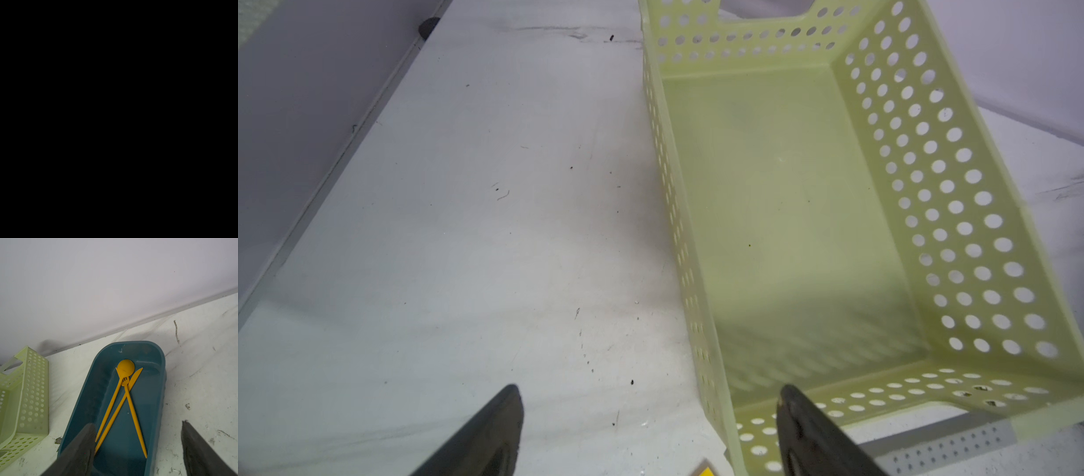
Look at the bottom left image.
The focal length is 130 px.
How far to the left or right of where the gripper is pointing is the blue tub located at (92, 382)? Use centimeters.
The lateral move that lines the hand up with the blue tub located at (92, 382) is 9.3 cm to the left.
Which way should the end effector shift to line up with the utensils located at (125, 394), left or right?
To line up with the utensils located at (125, 394), the gripper must shift left.
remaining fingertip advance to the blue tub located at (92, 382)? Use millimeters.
Along the tool axis, the blue tub located at (92, 382) sits beyond the tool tip by 176 mm.
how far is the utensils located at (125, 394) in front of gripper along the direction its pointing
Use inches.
For the fingertips to be even with the utensils located at (125, 394), the arm must advance 6.3 in.
